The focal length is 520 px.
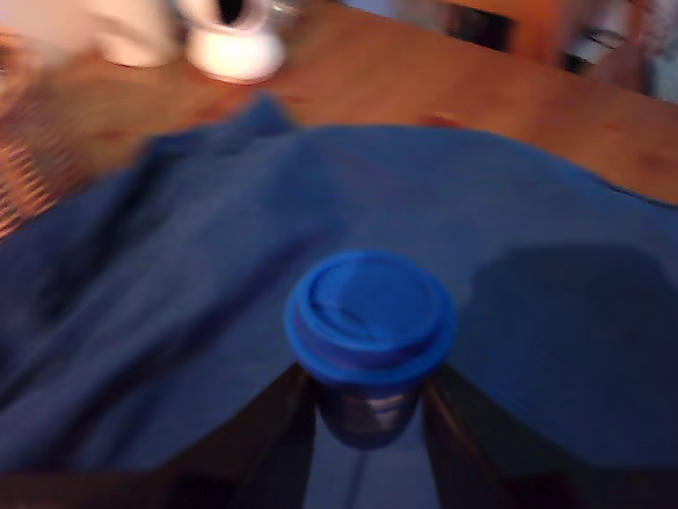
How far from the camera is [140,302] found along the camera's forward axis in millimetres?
300

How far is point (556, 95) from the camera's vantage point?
504 mm

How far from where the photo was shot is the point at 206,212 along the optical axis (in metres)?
0.341

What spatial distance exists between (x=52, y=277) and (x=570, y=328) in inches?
12.83

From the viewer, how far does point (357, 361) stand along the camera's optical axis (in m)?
0.098

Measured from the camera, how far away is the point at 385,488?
264 millimetres

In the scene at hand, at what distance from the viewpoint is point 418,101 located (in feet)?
1.650

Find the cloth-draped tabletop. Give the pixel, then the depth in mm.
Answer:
(203,274), 306 mm

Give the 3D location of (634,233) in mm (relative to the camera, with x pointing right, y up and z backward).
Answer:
(191, 13, -337)

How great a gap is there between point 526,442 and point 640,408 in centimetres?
25.0

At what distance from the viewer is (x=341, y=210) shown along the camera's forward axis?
1.231 ft

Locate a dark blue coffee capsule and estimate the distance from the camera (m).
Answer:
(370, 341), 0.099 m

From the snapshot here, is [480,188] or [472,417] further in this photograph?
[480,188]

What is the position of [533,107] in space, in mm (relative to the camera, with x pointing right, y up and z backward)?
(183, 139, -492)

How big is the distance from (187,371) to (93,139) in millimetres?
270

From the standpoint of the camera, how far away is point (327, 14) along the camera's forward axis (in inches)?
24.74

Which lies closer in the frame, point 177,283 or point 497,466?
point 497,466

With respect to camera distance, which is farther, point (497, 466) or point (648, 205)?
point (648, 205)

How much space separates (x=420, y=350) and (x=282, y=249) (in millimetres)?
240
